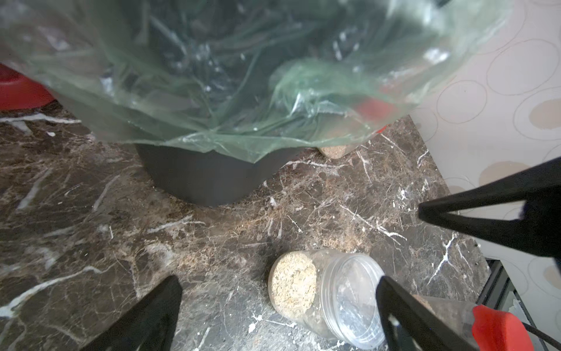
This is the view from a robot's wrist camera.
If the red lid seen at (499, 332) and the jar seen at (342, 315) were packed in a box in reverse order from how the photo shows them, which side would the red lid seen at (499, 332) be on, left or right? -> left
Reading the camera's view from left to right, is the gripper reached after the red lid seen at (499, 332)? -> no
